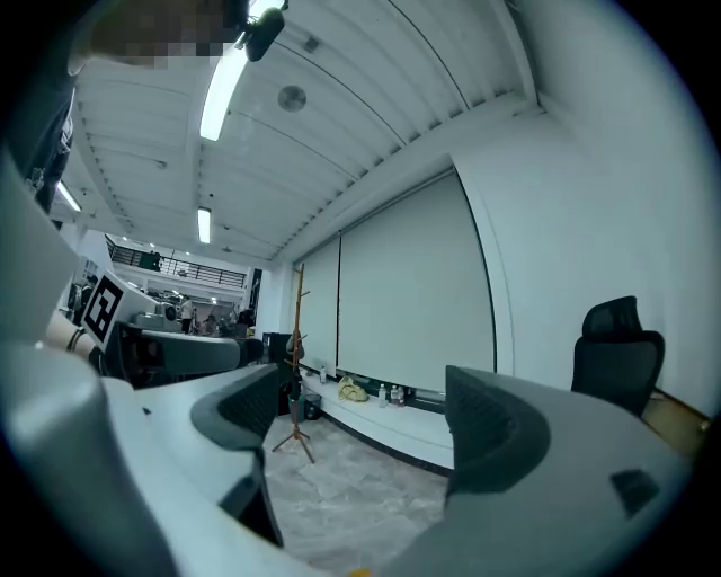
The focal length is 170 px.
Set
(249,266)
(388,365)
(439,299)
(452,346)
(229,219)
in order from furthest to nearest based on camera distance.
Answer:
1. (249,266)
2. (229,219)
3. (388,365)
4. (439,299)
5. (452,346)

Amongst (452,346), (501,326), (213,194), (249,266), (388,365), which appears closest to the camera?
(501,326)

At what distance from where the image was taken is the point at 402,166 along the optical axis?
4.821 feet

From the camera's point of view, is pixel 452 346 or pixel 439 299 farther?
pixel 439 299

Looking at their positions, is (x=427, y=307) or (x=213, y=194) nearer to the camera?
(x=427, y=307)

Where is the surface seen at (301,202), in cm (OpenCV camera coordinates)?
(-82.9, -124.2, 229.4)

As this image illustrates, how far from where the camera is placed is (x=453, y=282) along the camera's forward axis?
1.210m

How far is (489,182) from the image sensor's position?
3.041ft

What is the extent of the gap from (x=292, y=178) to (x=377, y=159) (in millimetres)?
1066

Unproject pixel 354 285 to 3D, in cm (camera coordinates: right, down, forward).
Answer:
(-4.1, -1.1, 205.9)

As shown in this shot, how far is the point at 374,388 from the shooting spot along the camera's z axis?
166.5cm

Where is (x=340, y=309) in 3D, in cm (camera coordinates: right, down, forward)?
(-21.8, 29.5, 217.4)

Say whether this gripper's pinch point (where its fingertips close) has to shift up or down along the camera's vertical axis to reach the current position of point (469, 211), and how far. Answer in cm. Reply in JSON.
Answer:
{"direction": "up", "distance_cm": 66.7}

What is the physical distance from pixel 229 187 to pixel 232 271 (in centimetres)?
612.4

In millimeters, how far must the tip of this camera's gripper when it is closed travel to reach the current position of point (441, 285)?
1355

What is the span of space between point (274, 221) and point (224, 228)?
108.1 cm

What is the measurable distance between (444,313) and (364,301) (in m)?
0.890

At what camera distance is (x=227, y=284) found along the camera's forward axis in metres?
6.261

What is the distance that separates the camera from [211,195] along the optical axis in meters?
1.834

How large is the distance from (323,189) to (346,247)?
2.771ft

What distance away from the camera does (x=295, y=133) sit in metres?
1.275

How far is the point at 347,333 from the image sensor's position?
2000 millimetres

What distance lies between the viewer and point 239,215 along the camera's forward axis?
2397 millimetres

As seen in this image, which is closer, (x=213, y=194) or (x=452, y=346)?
(x=452, y=346)

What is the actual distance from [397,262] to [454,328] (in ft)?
2.683

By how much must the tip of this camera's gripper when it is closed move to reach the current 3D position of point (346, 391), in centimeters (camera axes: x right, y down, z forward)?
(-10.8, 102.6, 147.8)

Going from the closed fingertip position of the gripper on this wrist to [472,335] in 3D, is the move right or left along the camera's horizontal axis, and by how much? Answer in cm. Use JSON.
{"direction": "right", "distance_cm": 81.1}
